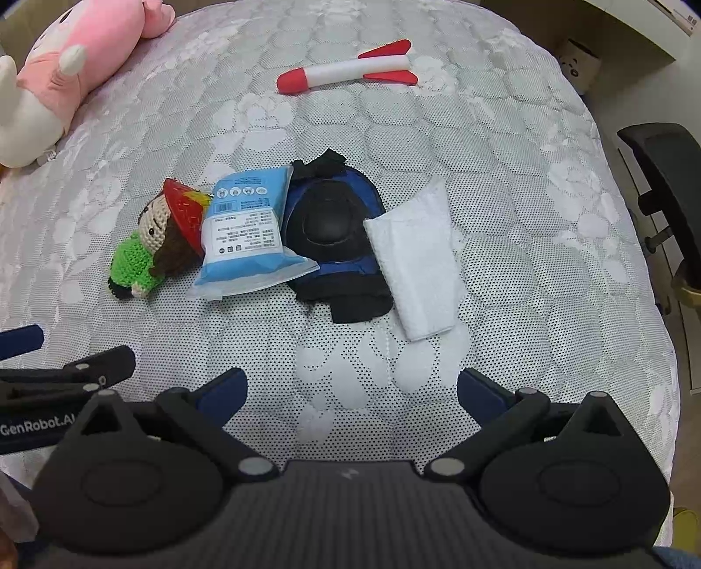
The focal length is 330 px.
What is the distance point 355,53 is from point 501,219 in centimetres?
32.3

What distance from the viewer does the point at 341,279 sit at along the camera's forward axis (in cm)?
24.9

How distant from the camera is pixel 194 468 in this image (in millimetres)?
51

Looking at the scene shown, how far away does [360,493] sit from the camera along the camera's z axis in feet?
0.163

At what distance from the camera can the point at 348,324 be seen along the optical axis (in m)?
0.248

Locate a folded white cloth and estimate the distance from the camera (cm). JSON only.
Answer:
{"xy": [416, 258], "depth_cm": 24.6}

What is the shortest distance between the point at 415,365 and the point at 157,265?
0.217m

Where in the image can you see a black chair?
[666, 174]

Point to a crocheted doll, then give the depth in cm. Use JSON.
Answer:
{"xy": [156, 238], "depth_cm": 22.0}

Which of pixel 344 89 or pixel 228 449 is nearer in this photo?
pixel 228 449

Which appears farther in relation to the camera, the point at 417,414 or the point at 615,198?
the point at 615,198

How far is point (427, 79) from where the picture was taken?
0.348m

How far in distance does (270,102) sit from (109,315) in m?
0.297

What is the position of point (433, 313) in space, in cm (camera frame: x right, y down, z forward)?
(6.0, 1.2, 23.6)

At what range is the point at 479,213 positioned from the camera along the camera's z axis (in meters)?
0.285

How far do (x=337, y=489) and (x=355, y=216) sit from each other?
231 mm

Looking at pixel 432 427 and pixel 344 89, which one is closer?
pixel 432 427

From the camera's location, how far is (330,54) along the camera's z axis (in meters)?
0.375

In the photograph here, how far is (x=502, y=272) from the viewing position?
0.266 metres

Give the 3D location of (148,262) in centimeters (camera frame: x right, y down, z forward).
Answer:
(-17.2, -3.0, 23.8)
